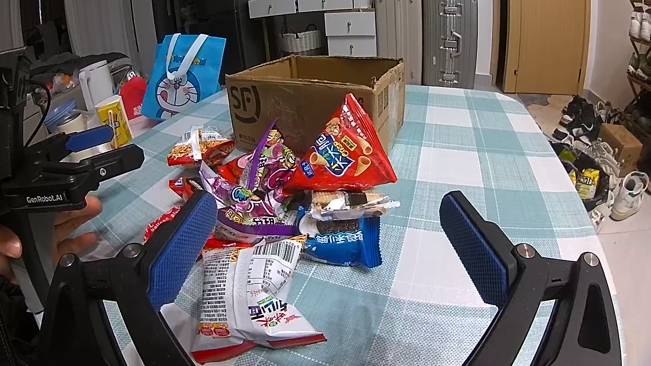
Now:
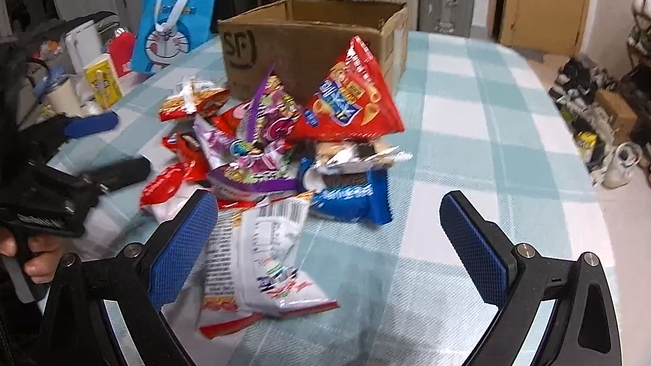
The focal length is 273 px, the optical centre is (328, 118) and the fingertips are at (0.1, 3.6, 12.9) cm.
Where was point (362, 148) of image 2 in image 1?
[354, 197]
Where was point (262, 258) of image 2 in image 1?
[254, 289]
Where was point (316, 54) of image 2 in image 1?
[315, 109]
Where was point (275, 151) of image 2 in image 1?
[274, 199]
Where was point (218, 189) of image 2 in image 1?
[219, 229]
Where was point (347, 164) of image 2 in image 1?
[339, 211]
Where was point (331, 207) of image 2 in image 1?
[324, 251]
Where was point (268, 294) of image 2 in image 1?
[258, 322]
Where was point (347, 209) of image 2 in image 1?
[339, 252]
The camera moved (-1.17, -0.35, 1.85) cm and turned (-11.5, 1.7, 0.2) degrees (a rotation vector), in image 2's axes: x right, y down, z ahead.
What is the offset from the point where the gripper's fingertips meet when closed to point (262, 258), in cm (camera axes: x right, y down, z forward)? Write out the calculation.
Same point in image 1: (254, 289)
Lens distortion: too large to triangulate
Depth ≈ 13.3 cm
Right of the camera ≈ -3.7 cm
Down from the camera ≈ 7.7 cm
Offset = (right, down, depth) - fingertips = (-3.7, 7.7, 13.3) - (0.1, 3.6, 12.9) = (-3.8, 4.1, 0.4) cm
Between the fingers? no
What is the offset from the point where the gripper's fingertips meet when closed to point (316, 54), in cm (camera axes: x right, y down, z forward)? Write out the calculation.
Same point in image 1: (315, 109)
Lens distortion: small
Corrected for the turn = (315, 109) rotated by (11.5, -1.7, -0.2) degrees = (306, 53)
Disparity in x = 306 - 316 = -10 px
Pixels from centre = 306 - 328 = -22 px
Depth = (focal length * move right - pixels from centre * move ahead) / disparity = (273 * (-1.17) - (-22) * 1.85) / (-10) = (-319.41 - (-40.7)) / (-10) = -278.71 / (-10) = 27.9 cm
Right of the camera = (x - centre x) * depth / focal length = (316 - 328) * 27.9 / 273 = -1.2 cm
Down from the camera = (y - centre y) * depth / focal length = (54 - 118) * 27.9 / 273 = -6.5 cm
Offset = (right, down, depth) - fingertips = (-1.2, -6.5, 27.9) - (0.1, 3.6, 12.9) = (-1.3, -10.1, 15.0) cm
Between the fingers? no
